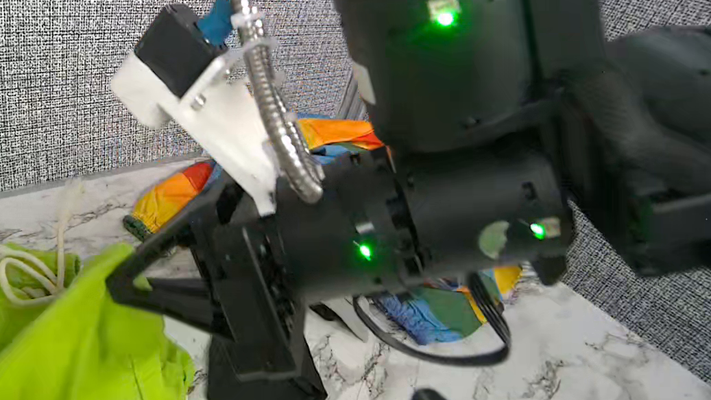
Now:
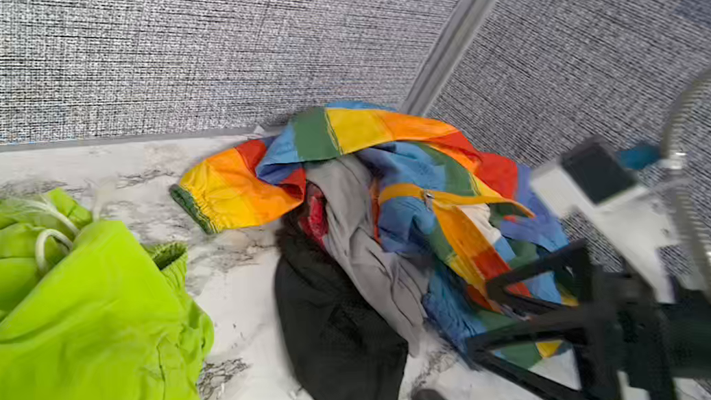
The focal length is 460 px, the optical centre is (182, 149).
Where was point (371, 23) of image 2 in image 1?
[296, 40]
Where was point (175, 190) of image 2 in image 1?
[127, 220]
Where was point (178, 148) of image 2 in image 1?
[128, 181]
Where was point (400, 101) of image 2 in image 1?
[335, 109]
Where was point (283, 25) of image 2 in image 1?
hidden
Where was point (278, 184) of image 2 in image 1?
hidden
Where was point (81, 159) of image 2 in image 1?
[34, 204]
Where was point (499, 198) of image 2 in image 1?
hidden
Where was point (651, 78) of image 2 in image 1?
hidden
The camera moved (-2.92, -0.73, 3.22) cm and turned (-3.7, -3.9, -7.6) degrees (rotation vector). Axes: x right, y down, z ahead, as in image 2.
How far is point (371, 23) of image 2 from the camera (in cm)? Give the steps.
Same point in image 1: (296, 40)
Lens distortion: small, but non-square pixels can throw off triangulation
Estimated depth: about 75.7 cm
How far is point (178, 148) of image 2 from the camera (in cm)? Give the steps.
Same point in image 1: (128, 181)
Lens distortion: small
Without the rotation = (128, 181) rotated by (3.7, 3.9, 7.6) degrees = (158, 146)
Shift in x = 158 - 178 = -20 px
Pixels from centre = 158 - 182 = -24 px
Depth = (focal length * move right - pixels from centre * move ahead) / shift = (460 * (-2.92) - (-24) * 3.22) / (-20) = (-1343.2 - (-77.28)) / (-20) = -1265.92 / (-20) = 63.3 cm
